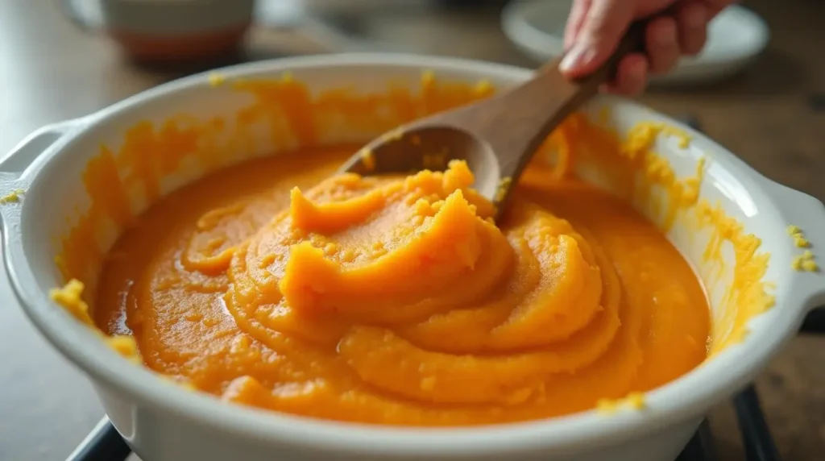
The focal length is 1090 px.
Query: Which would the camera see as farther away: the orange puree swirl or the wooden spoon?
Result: wooden spoon
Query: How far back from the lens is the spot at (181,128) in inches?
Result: 18.0
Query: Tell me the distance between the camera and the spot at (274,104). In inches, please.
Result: 18.9
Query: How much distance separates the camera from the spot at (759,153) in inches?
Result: 22.9
